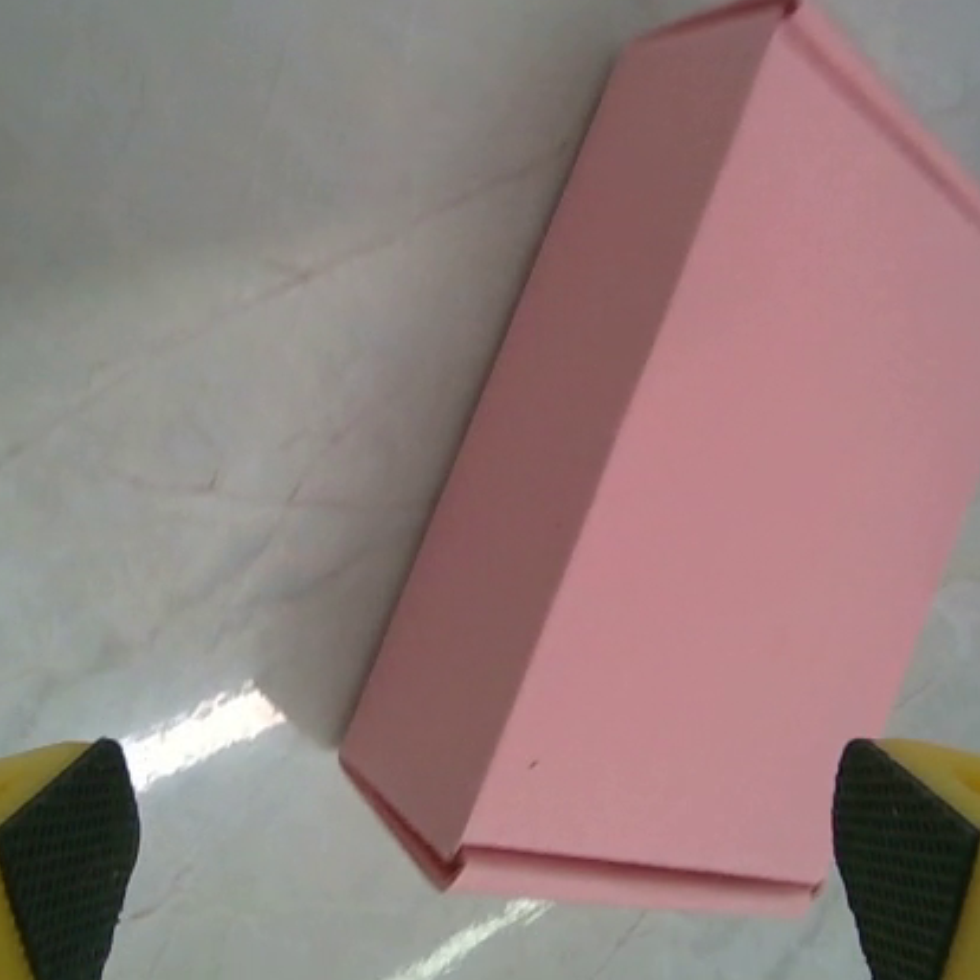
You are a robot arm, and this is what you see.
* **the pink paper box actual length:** 15.3 cm
